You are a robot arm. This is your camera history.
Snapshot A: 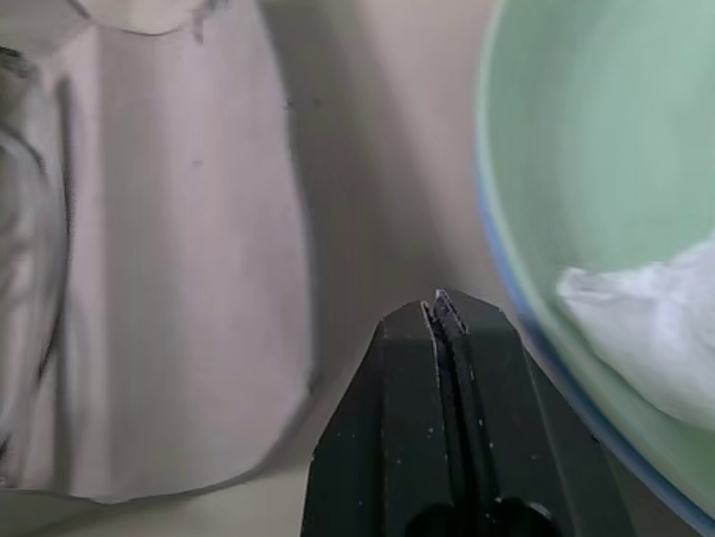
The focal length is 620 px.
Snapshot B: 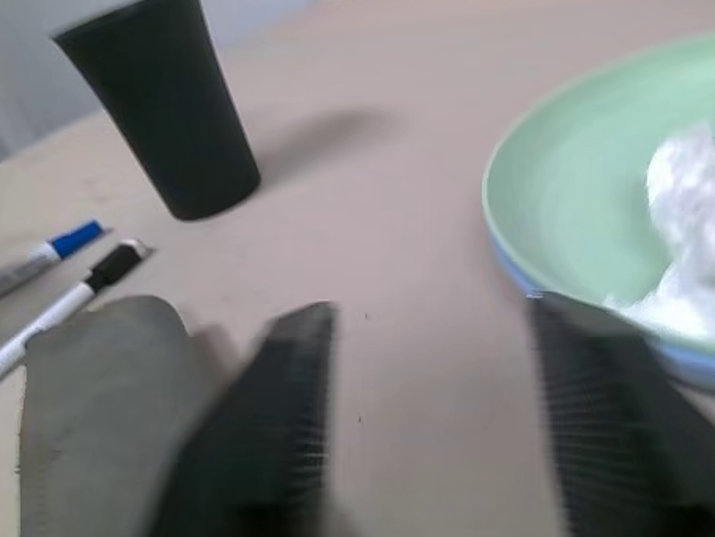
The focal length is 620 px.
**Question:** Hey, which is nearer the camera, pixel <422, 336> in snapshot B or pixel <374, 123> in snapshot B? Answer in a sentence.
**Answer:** Depth-wise, of pixel <422, 336> in snapshot B and pixel <374, 123> in snapshot B, the nearer is pixel <422, 336> in snapshot B.

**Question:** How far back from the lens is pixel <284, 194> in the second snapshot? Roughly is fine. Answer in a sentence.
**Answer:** The estimated depth of pixel <284, 194> in the second snapshot from the camera is 37 centimeters.

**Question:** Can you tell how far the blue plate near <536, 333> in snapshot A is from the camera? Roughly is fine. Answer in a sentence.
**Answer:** The blue plate near <536, 333> in snapshot A is at a depth of 9 centimeters.

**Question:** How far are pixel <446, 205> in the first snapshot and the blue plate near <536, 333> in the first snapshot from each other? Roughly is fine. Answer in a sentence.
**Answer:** As the crow flies, pixel <446, 205> in the first snapshot to the blue plate near <536, 333> in the first snapshot is 6 centimeters.

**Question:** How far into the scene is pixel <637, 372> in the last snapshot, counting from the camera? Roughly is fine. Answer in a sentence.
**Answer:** Measured from the camera, pixel <637, 372> in the last snapshot is 7 centimeters away.

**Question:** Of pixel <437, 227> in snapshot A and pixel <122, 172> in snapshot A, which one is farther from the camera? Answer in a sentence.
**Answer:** Between pixel <122, 172> in snapshot A and pixel <437, 227> in snapshot A, the one lying at greater depth is pixel <122, 172> in snapshot A.

